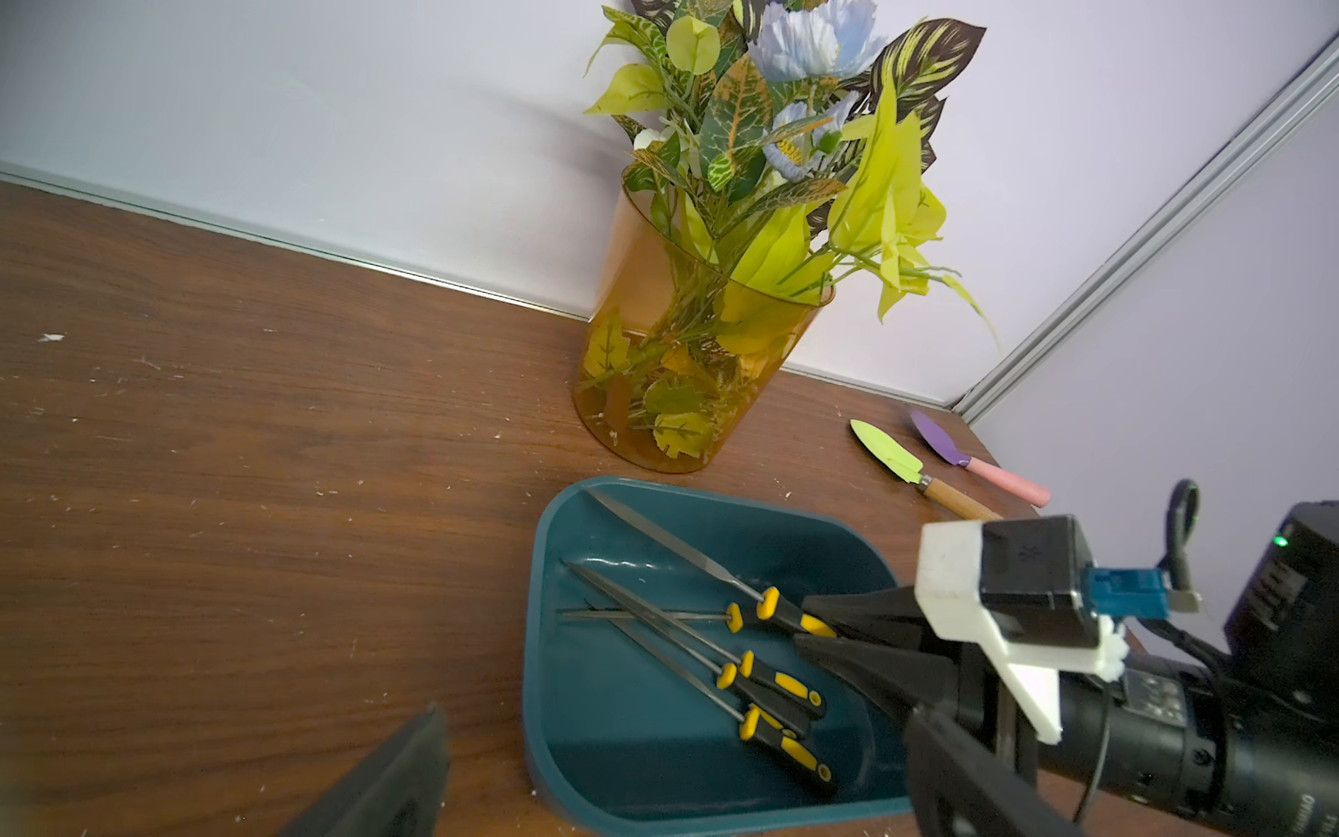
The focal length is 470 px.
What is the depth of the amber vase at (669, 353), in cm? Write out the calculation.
Real size ≈ 16.3 cm
Endpoints: (618, 454), (715, 265)
Size in the image = √((715 - 618)² + (454 - 265)²) = 212 px
Depth = focal length · real size / size in the image = 470 · 16.3 / 212 = 36.1 cm
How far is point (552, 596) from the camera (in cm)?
28.6
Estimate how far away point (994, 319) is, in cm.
67.5
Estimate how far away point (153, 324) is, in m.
0.299
